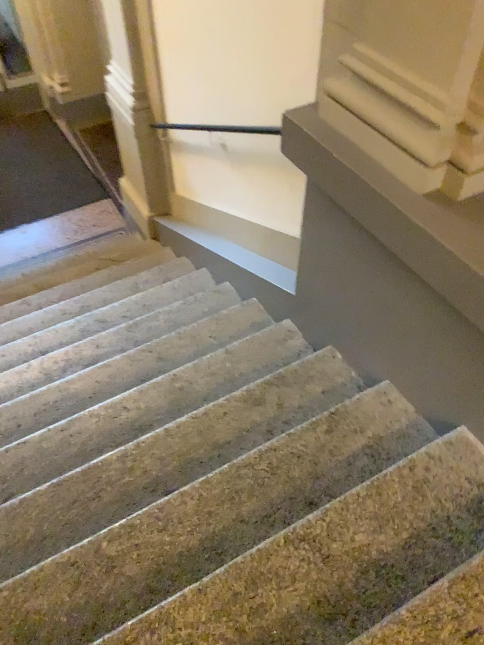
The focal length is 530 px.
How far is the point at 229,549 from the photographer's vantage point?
63.6 inches

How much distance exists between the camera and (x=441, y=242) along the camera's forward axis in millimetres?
1395

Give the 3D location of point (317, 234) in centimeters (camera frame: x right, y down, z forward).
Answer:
(30, -32, 211)

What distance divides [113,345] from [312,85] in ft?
5.49

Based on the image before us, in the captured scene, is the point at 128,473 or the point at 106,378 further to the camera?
the point at 106,378

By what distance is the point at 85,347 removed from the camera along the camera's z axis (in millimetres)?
2955

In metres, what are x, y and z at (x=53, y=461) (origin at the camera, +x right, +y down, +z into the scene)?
(-0.75, 0.58, 2.14)

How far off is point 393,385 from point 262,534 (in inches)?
30.4

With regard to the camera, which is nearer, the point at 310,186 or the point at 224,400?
the point at 310,186

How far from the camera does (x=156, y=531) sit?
1.67 metres

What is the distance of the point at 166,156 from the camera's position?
386cm

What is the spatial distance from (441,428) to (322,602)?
708 mm

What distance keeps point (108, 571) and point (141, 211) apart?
10.9 ft

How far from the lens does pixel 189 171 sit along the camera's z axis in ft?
11.8

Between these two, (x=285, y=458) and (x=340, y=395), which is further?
(x=340, y=395)

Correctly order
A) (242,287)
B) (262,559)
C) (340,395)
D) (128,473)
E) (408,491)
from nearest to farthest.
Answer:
(262,559) → (408,491) → (128,473) → (340,395) → (242,287)

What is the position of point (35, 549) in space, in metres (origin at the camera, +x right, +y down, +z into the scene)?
(-0.69, 0.78, 1.79)

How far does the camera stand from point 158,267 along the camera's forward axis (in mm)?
3934

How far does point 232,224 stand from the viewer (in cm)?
325

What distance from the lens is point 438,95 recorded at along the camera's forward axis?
1.40 m

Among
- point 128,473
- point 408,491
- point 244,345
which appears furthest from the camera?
point 244,345

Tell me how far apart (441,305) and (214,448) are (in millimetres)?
984

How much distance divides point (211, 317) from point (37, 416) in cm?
103
